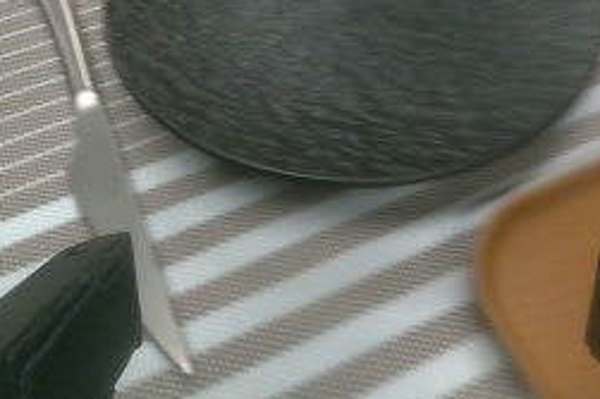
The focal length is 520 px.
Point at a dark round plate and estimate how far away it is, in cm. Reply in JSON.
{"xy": [362, 60], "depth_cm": 21.6}
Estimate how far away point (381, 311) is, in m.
0.174
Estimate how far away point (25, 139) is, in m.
0.209
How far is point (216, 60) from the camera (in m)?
0.210
